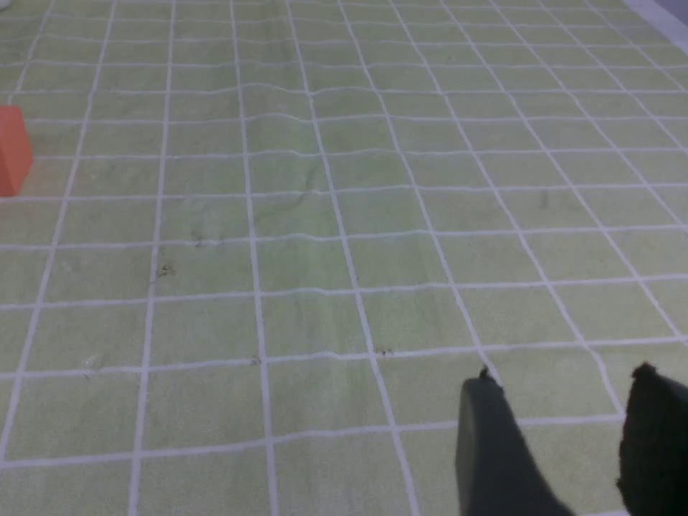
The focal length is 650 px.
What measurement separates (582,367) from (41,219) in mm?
278

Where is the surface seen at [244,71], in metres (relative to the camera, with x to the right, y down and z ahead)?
(-0.074, -0.139, 0.483)

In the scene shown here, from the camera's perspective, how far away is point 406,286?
322mm

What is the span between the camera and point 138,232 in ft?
1.100

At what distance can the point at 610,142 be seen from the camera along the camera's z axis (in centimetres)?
45.3

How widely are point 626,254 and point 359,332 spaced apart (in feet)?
0.540

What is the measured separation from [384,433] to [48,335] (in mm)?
151

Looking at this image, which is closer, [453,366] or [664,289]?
[453,366]

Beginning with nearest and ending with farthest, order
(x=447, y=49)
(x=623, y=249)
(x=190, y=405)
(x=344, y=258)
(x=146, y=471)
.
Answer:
(x=146, y=471), (x=190, y=405), (x=344, y=258), (x=623, y=249), (x=447, y=49)

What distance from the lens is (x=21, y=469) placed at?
230 mm

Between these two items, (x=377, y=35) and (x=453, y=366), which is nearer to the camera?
(x=453, y=366)

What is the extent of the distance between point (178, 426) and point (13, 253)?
0.454 feet

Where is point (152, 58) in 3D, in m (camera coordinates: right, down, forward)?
(-0.145, -0.151, 0.491)

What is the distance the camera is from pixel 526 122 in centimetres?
46.2

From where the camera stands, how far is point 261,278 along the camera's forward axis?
315 mm

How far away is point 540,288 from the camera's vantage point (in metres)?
0.332

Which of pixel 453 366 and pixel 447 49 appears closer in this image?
pixel 453 366

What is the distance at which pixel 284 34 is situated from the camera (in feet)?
1.770

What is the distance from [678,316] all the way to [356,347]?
0.537 feet

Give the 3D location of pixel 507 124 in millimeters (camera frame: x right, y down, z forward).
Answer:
(113, -92, 457)

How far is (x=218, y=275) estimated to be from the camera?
12.39 inches

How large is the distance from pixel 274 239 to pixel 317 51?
0.783ft

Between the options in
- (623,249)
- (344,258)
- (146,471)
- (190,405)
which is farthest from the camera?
(623,249)
